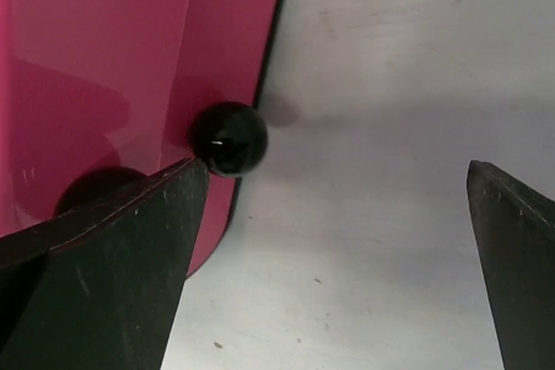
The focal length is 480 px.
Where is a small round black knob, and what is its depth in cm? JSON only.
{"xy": [228, 133], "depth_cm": 18.8}
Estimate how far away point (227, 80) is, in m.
0.194
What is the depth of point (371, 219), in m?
0.207
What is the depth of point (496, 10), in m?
0.160
